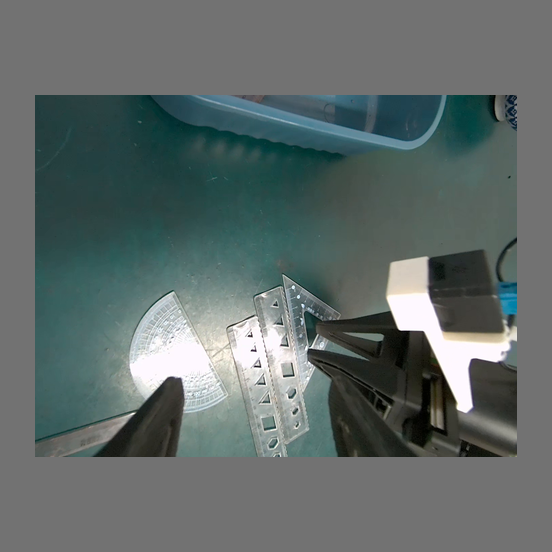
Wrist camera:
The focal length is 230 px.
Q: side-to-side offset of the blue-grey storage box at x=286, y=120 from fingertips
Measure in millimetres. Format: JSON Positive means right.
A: {"right_mm": 17}
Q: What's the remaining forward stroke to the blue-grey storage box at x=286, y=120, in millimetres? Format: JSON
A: {"result_mm": 90}
